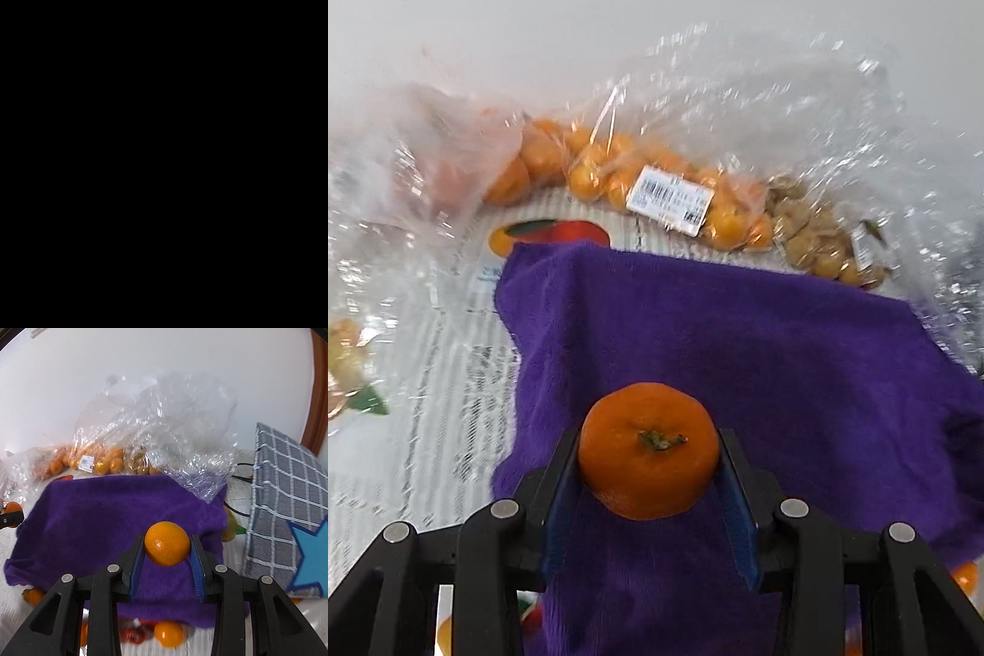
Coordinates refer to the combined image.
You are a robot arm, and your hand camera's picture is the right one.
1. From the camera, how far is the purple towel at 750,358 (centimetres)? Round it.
Roughly 23 centimetres
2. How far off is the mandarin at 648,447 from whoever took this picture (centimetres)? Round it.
Roughly 10 centimetres
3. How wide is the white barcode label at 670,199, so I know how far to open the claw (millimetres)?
Roughly 60 millimetres
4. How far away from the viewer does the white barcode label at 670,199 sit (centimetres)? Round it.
Roughly 26 centimetres
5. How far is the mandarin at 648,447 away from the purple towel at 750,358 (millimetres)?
Roughly 145 millimetres
